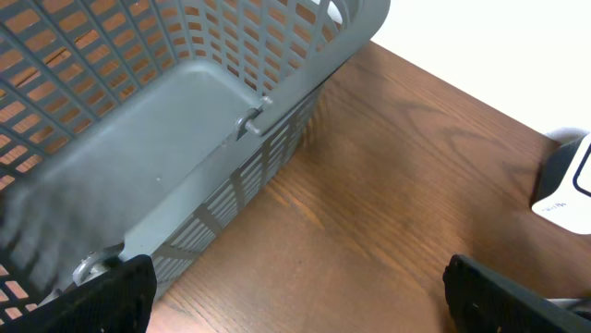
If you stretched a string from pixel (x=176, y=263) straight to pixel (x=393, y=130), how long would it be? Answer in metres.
0.373 m or so.
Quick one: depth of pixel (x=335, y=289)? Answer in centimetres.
The camera is 39.3 cm from pixel (x=335, y=289).
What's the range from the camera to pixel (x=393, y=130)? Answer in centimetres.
49.0 cm from the camera.
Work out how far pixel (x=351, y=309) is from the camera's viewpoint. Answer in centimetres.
Approximately 38.5 cm.
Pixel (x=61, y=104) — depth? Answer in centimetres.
It's about 37.6 cm away.
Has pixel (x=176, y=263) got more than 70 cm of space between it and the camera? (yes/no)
no
